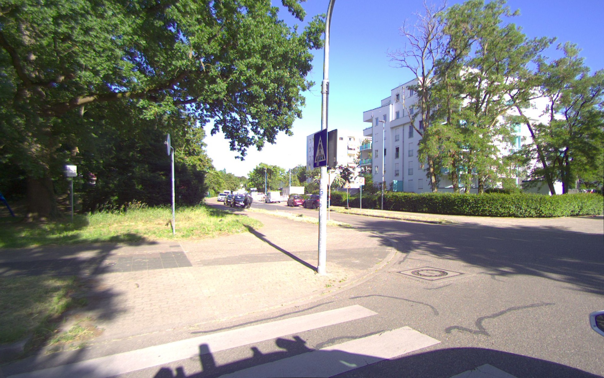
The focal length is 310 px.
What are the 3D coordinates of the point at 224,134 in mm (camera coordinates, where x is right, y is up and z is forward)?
(-5806, 3943, 22489)

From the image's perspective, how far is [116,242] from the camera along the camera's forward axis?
8.90 metres

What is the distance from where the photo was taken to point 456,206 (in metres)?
23.3

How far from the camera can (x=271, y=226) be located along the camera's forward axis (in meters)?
13.0

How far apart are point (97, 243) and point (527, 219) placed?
21602mm

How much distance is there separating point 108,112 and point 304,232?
41.3 ft

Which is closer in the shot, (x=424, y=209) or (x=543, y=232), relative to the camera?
(x=543, y=232)

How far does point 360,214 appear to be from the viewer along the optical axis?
22.5 m

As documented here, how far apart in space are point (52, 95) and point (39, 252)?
12080 mm

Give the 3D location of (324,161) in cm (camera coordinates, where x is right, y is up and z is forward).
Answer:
(41, 57, 622)

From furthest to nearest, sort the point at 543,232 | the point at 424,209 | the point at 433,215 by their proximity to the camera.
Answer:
1. the point at 424,209
2. the point at 433,215
3. the point at 543,232

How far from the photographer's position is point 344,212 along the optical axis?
25581 mm

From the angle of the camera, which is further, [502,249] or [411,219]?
[411,219]

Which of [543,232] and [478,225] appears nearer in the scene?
[543,232]

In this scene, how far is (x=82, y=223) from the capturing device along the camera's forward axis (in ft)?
40.6

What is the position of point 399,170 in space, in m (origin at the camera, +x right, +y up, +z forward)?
(15.39, 3.21, 50.18)

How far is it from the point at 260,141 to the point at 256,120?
1344 mm

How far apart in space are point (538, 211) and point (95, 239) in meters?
25.1

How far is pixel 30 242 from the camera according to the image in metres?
8.45

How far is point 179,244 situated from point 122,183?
60.5ft

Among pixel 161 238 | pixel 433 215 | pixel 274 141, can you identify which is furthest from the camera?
pixel 433 215

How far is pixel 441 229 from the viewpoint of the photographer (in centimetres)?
1373

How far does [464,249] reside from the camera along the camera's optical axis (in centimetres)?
907
